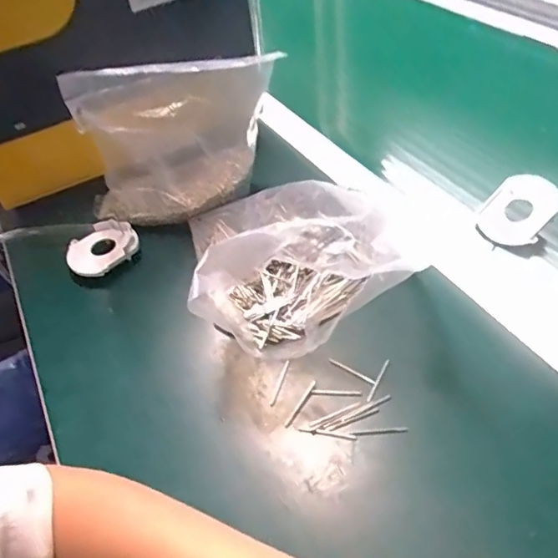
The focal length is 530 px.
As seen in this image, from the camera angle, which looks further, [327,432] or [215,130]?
[215,130]

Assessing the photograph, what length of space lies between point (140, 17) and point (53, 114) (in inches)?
5.37

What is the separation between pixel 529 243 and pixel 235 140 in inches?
12.70

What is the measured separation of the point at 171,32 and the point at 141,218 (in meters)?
0.208

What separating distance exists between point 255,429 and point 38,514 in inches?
6.22

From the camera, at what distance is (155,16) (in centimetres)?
55.1

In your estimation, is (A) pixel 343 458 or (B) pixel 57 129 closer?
(A) pixel 343 458

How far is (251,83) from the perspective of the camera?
518 millimetres

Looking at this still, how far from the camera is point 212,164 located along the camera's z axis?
1.872ft

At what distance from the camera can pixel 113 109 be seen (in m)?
0.457

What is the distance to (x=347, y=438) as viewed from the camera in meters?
0.373

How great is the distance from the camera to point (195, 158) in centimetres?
58.5

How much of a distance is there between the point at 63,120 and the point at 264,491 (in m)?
0.407

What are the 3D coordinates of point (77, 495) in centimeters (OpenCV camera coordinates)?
(-11.0, 11.8, 29.0)

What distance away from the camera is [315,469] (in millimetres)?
361

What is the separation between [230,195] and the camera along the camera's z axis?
0.557 metres

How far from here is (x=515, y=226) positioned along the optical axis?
0.494 meters

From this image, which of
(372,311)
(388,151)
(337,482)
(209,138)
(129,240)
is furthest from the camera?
(388,151)

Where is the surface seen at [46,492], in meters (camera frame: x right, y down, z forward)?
(-0.123, 0.113, 0.282)

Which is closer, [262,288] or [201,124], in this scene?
[262,288]

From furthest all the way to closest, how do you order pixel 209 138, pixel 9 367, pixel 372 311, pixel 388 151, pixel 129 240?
pixel 388 151 → pixel 9 367 → pixel 209 138 → pixel 129 240 → pixel 372 311

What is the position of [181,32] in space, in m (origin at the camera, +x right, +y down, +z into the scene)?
(-0.109, -0.278, 0.600)

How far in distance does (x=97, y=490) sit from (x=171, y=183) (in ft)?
1.144
